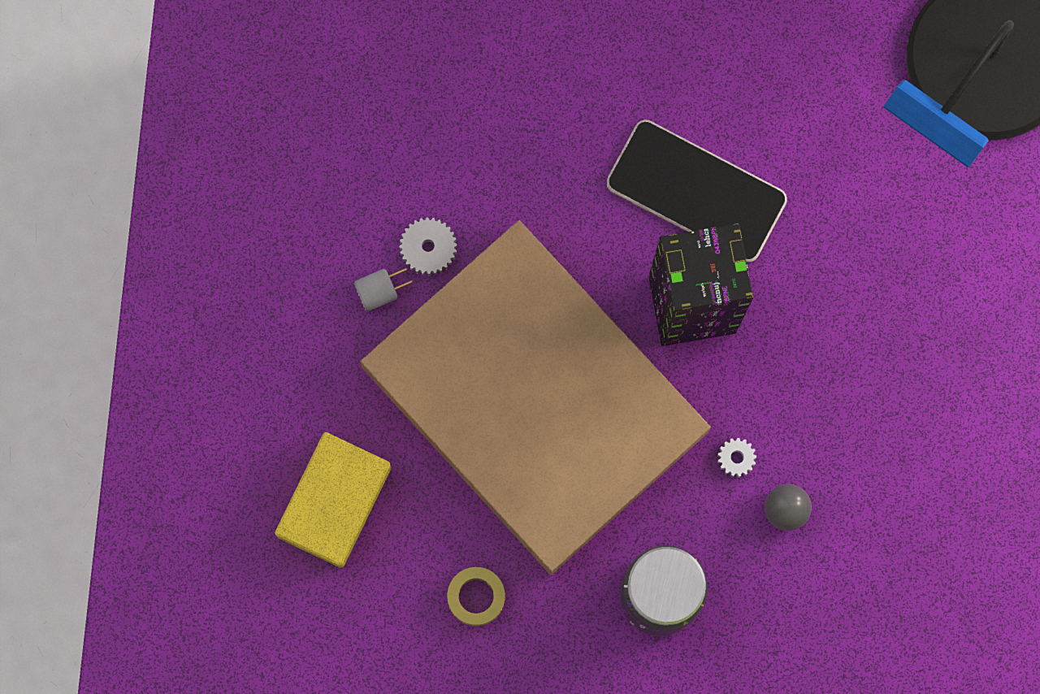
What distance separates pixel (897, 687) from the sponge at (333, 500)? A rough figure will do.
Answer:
around 2 feet
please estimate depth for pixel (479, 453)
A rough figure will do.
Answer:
around 9 feet
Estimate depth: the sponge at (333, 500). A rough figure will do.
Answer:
around 9 feet
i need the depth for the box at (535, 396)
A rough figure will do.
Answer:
around 9 feet
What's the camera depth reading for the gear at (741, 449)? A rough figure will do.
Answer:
around 9 feet
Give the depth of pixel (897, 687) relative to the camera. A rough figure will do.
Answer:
around 9 feet
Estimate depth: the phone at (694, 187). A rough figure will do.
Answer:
around 10 feet
